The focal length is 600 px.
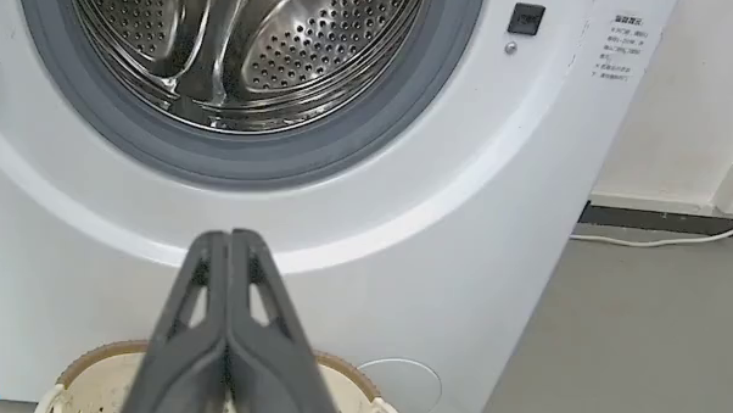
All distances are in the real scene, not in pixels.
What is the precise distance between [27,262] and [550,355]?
719 millimetres

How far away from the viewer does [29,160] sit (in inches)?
18.00

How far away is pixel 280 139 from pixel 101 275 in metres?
0.205

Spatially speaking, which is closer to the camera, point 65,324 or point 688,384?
point 65,324

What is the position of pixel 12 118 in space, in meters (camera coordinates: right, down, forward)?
(-0.285, -0.072, 0.439)

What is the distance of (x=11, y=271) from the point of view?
1.606ft

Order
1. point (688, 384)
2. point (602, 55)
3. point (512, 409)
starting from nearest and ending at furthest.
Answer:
point (602, 55) → point (512, 409) → point (688, 384)

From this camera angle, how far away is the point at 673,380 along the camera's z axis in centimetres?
91.9

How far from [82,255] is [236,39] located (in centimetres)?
42.5

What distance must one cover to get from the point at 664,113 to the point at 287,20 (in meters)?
0.718

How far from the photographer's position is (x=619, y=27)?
464 millimetres

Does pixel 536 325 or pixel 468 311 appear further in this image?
pixel 536 325

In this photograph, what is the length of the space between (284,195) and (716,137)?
3.220 feet

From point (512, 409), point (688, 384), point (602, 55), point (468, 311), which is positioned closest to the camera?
point (602, 55)

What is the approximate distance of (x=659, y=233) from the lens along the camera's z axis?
1.267m

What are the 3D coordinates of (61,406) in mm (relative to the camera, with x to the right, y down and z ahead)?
(-261, 174, 471)

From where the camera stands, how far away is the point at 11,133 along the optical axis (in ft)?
1.457

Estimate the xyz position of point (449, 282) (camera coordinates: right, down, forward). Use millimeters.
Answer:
(74, 70, 570)

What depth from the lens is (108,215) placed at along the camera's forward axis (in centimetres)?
49.5

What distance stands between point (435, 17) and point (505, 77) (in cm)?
7.4

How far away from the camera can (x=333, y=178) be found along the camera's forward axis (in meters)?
0.516

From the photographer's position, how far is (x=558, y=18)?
47.2 cm
